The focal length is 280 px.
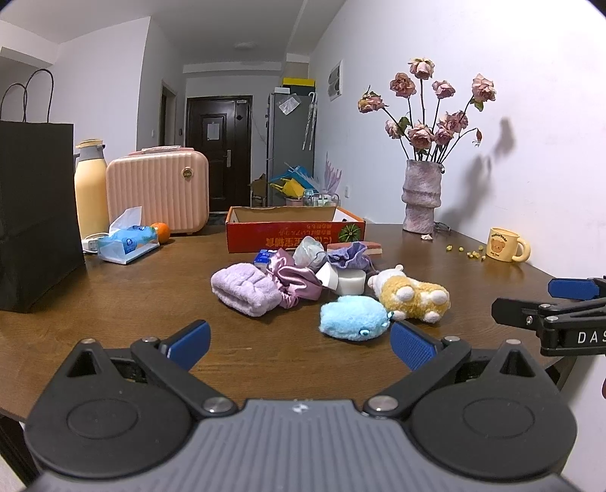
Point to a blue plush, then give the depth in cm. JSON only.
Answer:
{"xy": [354, 317], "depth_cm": 32.2}

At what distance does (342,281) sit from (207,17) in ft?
11.412

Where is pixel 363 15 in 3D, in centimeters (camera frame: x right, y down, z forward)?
(45.8, -176.3, 151.3)

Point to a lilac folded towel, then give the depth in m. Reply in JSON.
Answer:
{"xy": [248, 288], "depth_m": 0.363}

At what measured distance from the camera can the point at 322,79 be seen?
108.06 inches

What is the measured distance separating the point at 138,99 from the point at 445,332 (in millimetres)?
3188

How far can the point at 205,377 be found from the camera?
0.259 meters

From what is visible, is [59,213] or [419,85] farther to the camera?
[419,85]

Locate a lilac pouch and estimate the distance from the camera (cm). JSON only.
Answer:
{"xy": [347, 256], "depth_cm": 44.0}

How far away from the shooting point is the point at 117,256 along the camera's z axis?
0.525 m

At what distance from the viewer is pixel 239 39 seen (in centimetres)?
303.8

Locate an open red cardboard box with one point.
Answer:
[295, 235]

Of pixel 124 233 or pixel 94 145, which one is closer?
pixel 124 233

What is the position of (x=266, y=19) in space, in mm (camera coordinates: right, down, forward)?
(-409, -2737, 2475)

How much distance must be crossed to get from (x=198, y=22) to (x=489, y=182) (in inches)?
136.58

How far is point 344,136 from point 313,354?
7.222 feet

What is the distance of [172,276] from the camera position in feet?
1.624

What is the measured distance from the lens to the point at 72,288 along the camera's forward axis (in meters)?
0.402

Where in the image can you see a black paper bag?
(36, 212)

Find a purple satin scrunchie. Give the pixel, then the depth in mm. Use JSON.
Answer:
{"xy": [294, 282], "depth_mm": 412}

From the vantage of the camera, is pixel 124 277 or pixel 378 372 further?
pixel 124 277

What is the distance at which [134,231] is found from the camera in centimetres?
57.9

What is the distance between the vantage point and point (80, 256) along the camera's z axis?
0.503 m
